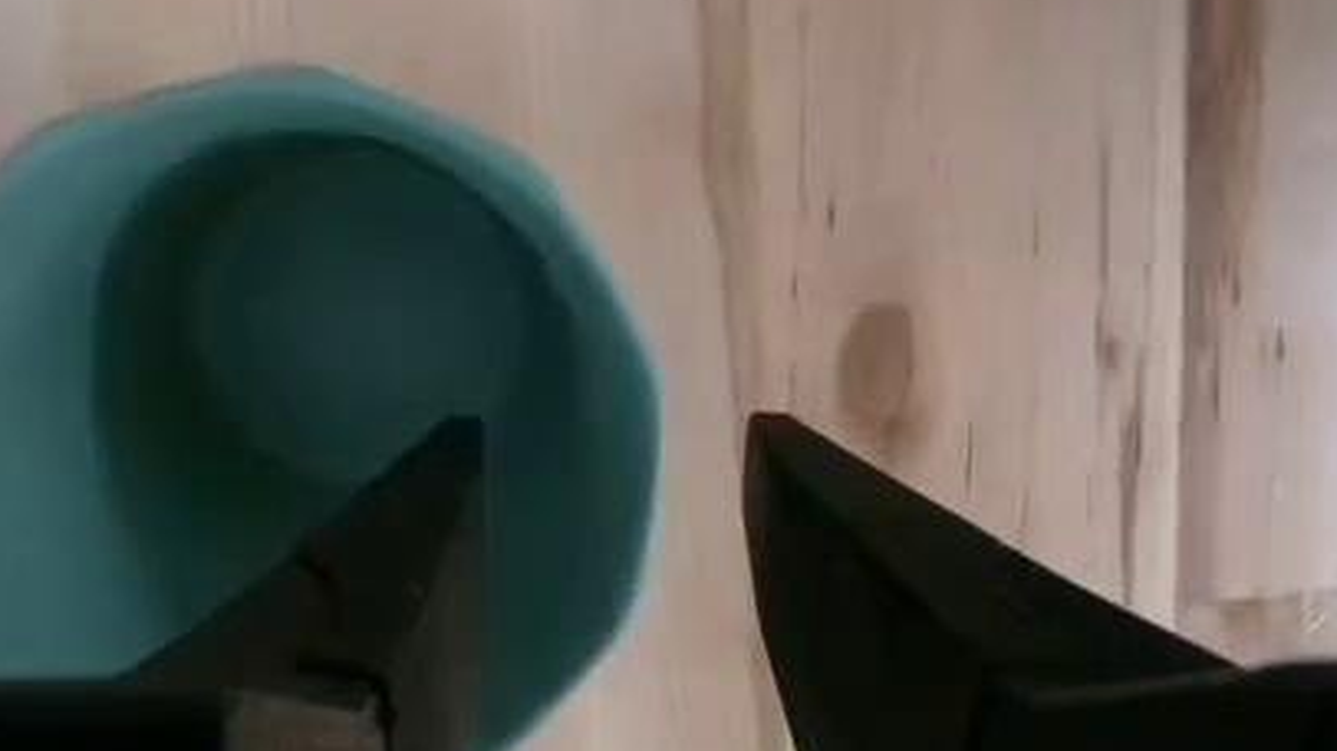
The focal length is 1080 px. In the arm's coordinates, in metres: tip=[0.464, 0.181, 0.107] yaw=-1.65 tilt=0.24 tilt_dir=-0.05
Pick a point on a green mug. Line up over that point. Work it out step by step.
Green mug: pixel (261, 271)
Going straight down, the gripper lands at: (621, 433)
Error right in the picture ≈ -0.064 m
Error up in the picture ≈ 0.008 m
Picture right, in the arm's axes = (cos(yaw), sin(yaw)) = (cos(-1.65), sin(-1.65)) = (-0.079, -0.997)
Picture up, in the arm's axes = (-sin(yaw), cos(yaw)) = (0.997, -0.079)
Move = error right * picture right + error up * picture up = -0.064 * (-0.079, -0.997) + 0.008 * (0.997, -0.079) = (0.013, 0.063) m
New position = tip + move = (0.464, 0.181) + (0.013, 0.063) = (0.477, 0.244) m
Length of the move = sqrt(0.013^2 + 0.063^2) = 0.064 m
Lined up before moving (within 0.02 m)? 0.064 >= 0.02, so no
